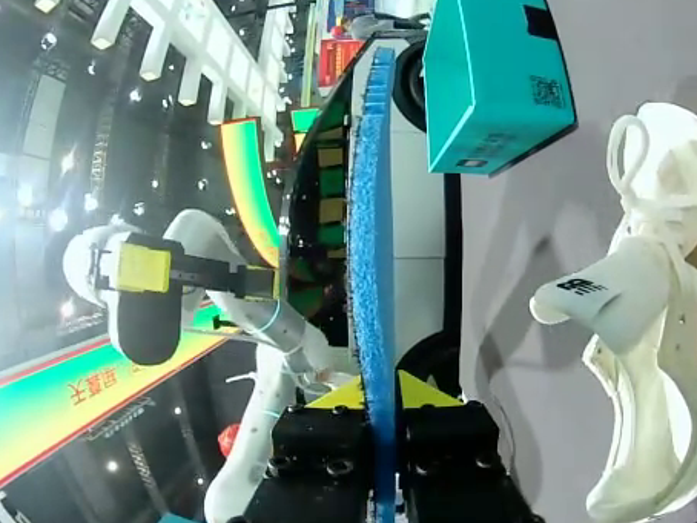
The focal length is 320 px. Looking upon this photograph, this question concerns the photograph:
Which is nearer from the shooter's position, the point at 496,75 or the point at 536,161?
the point at 496,75

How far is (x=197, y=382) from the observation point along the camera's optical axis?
5.919 m

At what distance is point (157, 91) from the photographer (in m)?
4.861

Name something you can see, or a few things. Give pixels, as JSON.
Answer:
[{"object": "insole", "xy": [372, 256]}, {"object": "shoe", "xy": [677, 348]}]

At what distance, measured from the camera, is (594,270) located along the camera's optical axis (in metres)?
0.125

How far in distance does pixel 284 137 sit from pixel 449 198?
498.4 centimetres

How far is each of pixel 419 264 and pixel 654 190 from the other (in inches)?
98.49

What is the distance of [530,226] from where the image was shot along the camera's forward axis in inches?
18.45

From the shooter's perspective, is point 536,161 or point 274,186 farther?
point 274,186

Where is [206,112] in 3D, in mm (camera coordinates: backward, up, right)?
(-6234, 3255, -3242)

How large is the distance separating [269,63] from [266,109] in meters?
1.204

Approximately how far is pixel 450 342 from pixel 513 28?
8.514 ft

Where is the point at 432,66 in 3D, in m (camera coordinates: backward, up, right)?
(-0.645, 0.456, 0.184)

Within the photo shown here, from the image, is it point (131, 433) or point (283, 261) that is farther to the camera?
point (131, 433)

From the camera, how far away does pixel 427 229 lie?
2579mm

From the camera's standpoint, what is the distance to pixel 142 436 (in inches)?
176.62

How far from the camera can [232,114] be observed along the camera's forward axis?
6625 mm

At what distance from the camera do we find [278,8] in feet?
19.998
